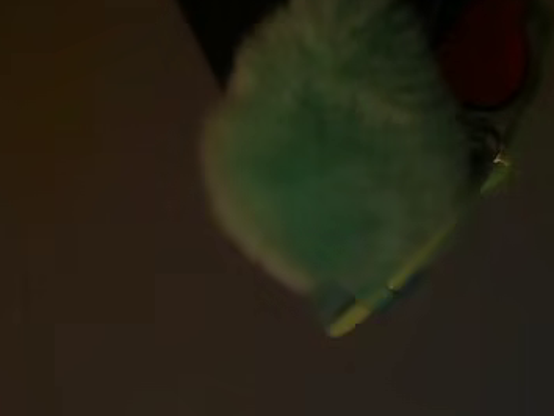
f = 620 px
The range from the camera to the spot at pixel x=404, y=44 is 7.1 centimeters.
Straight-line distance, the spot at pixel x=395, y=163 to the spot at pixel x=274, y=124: 1.5 centimeters.
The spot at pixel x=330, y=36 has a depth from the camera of 6.8 centimeters.
